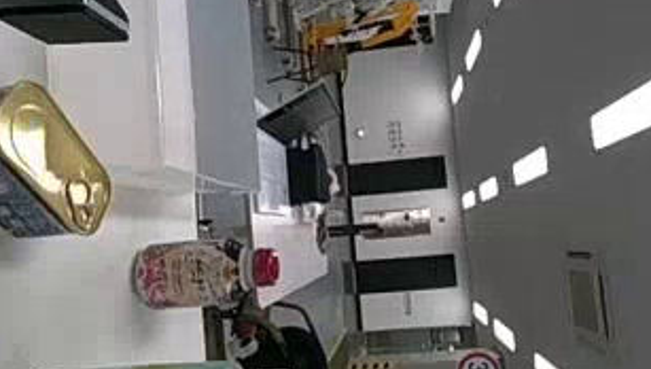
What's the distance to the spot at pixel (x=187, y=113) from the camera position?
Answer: Maybe 61.3 centimetres.
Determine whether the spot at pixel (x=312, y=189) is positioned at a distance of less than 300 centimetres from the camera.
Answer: yes
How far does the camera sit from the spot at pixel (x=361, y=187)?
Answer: Close to 787.6 centimetres.
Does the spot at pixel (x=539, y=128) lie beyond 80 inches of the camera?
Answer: yes
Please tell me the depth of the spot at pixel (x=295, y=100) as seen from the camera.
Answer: Close to 126.2 centimetres.
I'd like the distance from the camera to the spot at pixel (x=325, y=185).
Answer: Depth: 163.2 centimetres.
